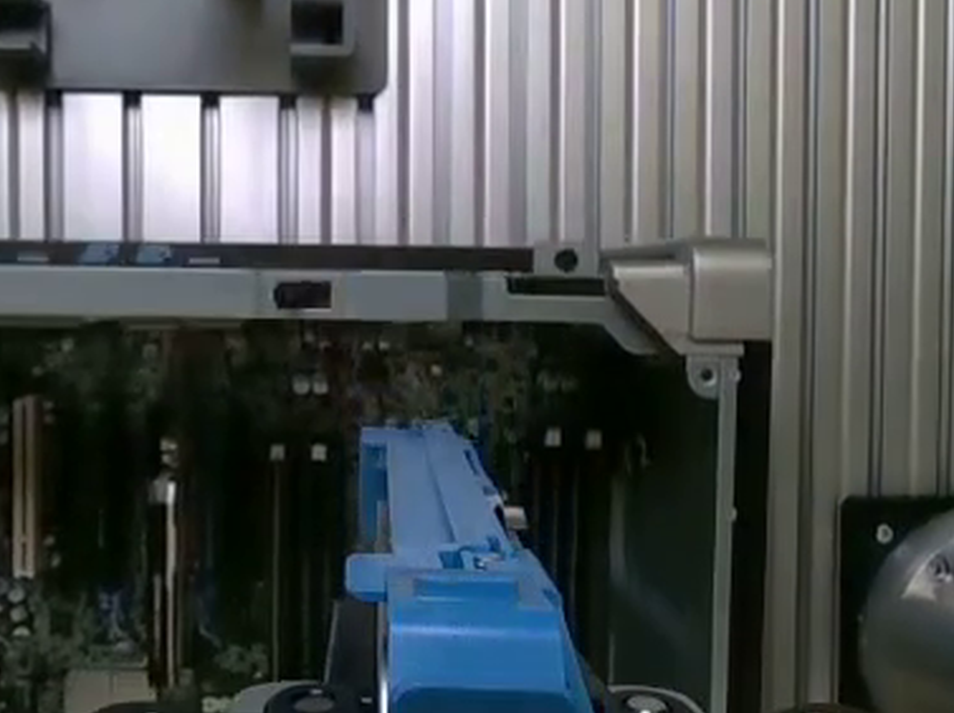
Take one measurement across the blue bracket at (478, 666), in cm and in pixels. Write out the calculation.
Actual size ~ 2.2 cm
Endpoints: (388, 683), (572, 649)
Size in the image = sqrt((572 - 388)**2 + (683 - 649)**2) = 187 px
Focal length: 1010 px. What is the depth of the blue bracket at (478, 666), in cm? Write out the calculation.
Distance = focal length * actual size / size in the image = 1010 * 2.2 / 187 = 11.9 cm
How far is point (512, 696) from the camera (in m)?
0.108
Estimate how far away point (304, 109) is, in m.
0.513
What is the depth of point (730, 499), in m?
0.368
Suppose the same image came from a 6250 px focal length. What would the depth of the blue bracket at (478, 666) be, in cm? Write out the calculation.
Distance = focal length * actual size / size in the image = 6250 * 2.2 / 187 = 73.5 cm
